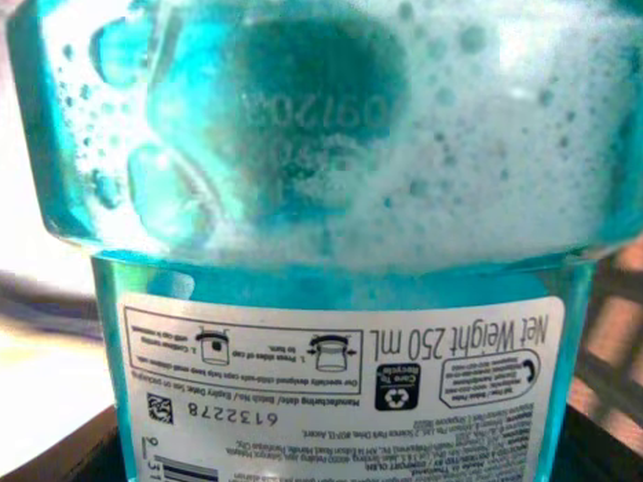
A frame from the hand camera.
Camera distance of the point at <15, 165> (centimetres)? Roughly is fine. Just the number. 17
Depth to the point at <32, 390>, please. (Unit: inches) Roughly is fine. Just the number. 8
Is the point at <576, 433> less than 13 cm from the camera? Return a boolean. True
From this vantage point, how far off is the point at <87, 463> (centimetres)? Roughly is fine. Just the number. 6
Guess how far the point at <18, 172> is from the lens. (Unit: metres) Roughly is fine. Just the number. 0.18
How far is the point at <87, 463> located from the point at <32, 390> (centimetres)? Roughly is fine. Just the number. 18
